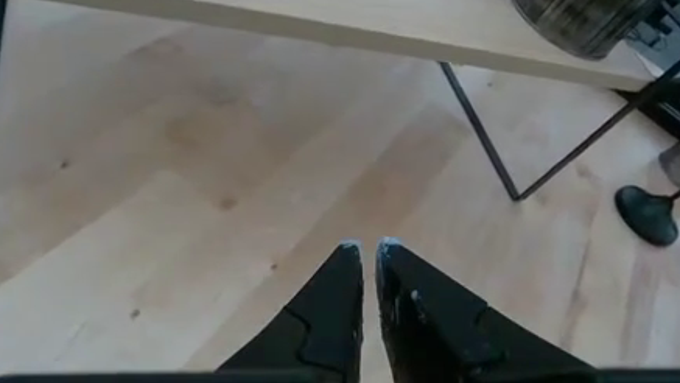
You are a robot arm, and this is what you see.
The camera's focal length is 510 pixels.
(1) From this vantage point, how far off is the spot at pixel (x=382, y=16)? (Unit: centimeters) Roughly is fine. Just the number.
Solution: 25
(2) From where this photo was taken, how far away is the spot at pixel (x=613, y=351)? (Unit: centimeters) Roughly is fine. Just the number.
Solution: 39
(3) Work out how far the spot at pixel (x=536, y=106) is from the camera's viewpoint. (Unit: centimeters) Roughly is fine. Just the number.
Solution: 56
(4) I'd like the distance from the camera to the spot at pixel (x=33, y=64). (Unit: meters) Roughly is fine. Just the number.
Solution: 0.32
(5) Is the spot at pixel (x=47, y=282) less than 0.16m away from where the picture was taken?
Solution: No
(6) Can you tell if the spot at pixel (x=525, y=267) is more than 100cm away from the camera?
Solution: No
